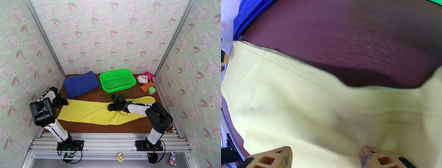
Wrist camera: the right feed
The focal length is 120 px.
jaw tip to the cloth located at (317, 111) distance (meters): 0.045
